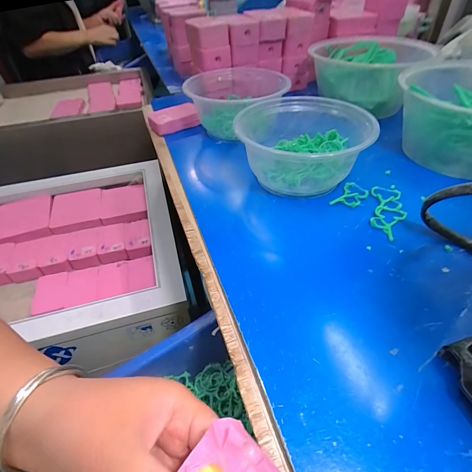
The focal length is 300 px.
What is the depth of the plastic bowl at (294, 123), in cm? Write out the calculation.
Edge pixels: (233, 131), (379, 131)
Real size ≈ 15.5 cm
Size in pixels = 379 − 233 = 146 px
Distance = focal length × real size / size in pixels = 300 × 15.5 / 146 = 31.8 cm
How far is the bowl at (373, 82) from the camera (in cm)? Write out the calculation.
Edge pixels: (308, 52), (437, 52)
Real size ≈ 19.4 cm
Size in pixels = 437 − 308 = 129 px
Distance = focal length × real size / size in pixels = 300 × 19.4 / 129 = 45.1 cm
